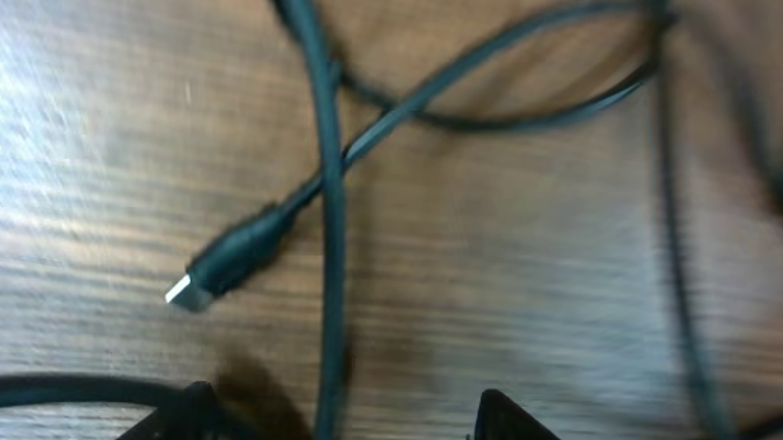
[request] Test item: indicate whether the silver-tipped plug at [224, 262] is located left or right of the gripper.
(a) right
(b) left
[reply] b
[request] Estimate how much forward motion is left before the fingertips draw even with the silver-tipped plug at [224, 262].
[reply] 16 mm.
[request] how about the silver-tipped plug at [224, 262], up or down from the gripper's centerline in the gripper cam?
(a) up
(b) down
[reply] a
